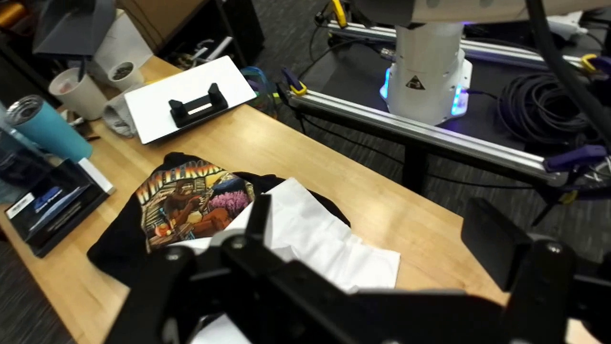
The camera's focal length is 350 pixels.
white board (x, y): column 191, row 86
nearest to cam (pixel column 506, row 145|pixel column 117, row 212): Pixel column 506, row 145.
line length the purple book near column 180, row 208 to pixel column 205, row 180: Not in this picture.
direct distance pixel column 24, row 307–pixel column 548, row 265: 231 centimetres.
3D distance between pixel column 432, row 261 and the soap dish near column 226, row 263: Not in this picture.
